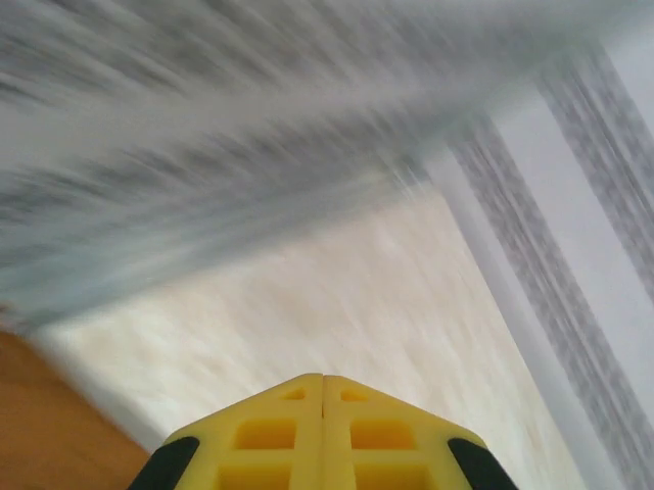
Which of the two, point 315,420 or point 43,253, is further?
point 43,253

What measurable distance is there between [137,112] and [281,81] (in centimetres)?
8.6

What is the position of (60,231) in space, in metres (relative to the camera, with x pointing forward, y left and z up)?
(0.300, 0.195, 0.013)

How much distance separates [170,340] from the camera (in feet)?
1.055

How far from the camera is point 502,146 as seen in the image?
0.516 metres

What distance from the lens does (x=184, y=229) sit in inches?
14.20

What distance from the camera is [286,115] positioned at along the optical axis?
0.297 metres

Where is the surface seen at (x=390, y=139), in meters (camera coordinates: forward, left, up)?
(0.524, -0.092, 0.142)

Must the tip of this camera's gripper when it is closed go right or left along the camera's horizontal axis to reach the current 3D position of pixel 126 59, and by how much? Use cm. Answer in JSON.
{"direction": "left", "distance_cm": 8.1}

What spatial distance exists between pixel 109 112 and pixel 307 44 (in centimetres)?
10.7

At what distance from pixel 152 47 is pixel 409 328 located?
1.283ft

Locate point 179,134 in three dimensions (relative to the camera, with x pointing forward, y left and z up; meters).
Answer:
(0.247, 0.087, 0.071)

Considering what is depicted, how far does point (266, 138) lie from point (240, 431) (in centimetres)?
28.0

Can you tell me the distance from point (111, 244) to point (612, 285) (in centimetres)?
54.2

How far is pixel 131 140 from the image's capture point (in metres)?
0.228

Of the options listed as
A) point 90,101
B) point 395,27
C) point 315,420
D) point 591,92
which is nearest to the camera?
point 315,420

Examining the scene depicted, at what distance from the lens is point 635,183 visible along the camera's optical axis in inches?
16.85

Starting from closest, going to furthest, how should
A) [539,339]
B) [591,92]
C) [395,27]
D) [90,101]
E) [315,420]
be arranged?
[315,420] → [90,101] → [395,27] → [591,92] → [539,339]

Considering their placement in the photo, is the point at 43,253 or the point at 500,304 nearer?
the point at 43,253

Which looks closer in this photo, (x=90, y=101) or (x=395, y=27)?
(x=90, y=101)

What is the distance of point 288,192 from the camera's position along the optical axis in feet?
1.447

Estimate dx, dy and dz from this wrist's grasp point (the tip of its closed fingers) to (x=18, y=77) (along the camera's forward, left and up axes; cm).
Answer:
(5.3, 11.2, 9.7)

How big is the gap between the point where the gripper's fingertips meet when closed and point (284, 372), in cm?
28.7

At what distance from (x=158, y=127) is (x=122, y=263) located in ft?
0.466

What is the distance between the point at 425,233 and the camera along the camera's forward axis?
21.17 inches

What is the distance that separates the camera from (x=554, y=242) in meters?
0.508

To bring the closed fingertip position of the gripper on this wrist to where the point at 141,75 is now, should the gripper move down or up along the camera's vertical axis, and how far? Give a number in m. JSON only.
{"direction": "up", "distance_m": 0.112}
